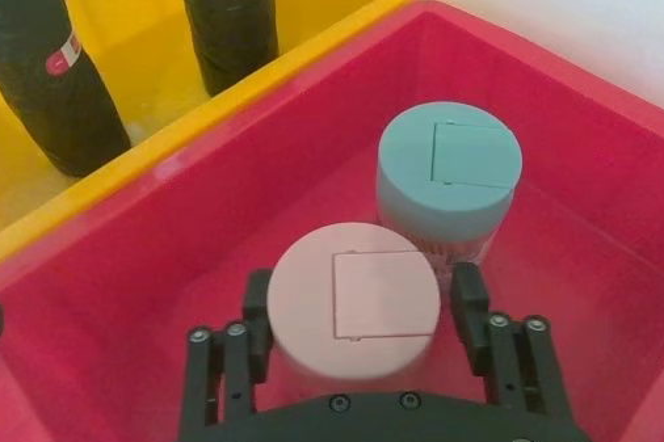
1. In the real world, how wide is the pink lid located at (354, 299)? No need to be exact.
5 cm
2. Grasp planning: width of the blue-grey lid located at (450, 159)? No need to be exact.
4 cm
